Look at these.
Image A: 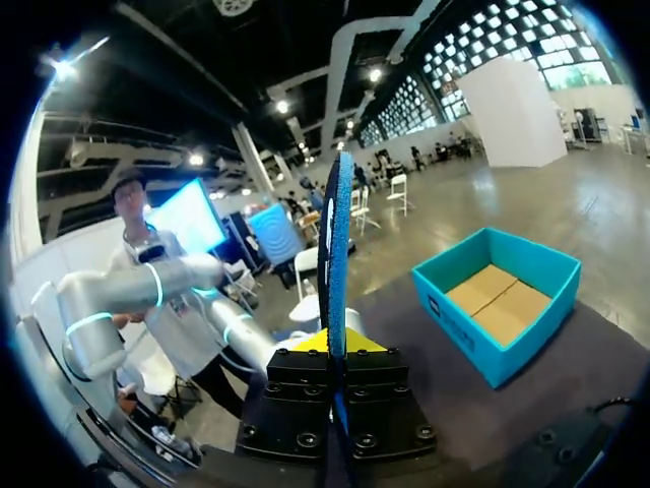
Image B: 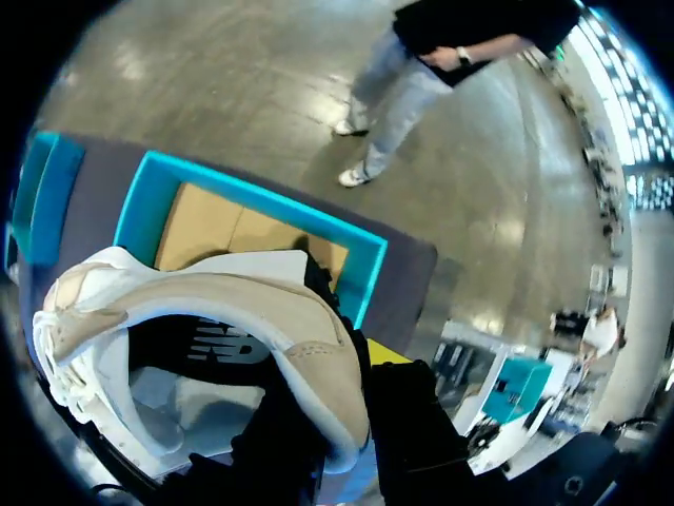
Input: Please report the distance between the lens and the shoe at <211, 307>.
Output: 0.07 m
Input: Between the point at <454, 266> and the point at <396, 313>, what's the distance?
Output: 0.20 m
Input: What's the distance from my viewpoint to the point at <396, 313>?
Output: 0.46 m
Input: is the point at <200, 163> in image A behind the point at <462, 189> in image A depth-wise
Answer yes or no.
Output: Yes
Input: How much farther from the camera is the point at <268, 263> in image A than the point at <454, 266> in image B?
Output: 4.60 m
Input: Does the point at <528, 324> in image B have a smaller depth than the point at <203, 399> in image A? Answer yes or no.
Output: No
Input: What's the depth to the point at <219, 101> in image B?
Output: 0.93 m
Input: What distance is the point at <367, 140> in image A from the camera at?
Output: 7.06 m
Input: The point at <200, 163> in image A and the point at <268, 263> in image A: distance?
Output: 4.09 m
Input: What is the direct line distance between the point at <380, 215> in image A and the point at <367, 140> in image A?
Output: 3.79 m
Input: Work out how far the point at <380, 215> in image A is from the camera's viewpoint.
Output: 4.96 m
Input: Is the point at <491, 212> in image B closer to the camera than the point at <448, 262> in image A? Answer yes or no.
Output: No
